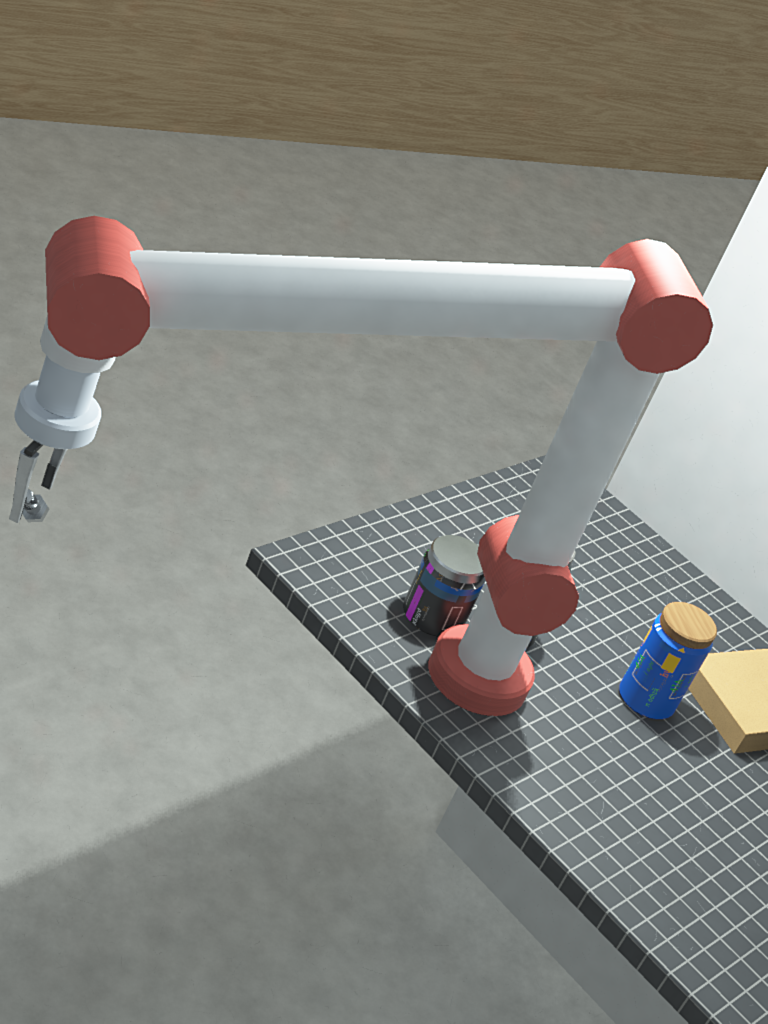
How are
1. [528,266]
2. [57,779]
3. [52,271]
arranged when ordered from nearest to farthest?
1. [52,271]
2. [528,266]
3. [57,779]

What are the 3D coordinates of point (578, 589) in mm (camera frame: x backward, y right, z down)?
(-2128, 245, 97)

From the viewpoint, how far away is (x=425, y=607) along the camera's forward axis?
6.370 ft

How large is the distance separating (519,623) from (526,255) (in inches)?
131.07

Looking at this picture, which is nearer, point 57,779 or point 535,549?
point 535,549

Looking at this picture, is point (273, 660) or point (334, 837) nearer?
point (334, 837)

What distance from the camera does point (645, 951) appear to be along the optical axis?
5.538 ft

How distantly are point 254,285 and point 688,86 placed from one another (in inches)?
174.98

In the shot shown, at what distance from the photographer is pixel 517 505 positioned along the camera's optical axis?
7.322 ft

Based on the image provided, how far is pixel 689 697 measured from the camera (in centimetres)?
202.8

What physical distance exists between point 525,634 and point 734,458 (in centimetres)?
72.0

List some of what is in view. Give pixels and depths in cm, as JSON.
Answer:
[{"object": "jar", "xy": [668, 660], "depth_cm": 191.6}]

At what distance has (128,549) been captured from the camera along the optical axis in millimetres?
3403

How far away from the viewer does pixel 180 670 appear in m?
3.18

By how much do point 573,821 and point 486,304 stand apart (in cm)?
58.2

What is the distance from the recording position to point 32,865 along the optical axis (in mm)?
2722

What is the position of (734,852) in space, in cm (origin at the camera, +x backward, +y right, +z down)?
(-184.0, 38.1, 37.0)

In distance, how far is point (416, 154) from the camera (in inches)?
209.52
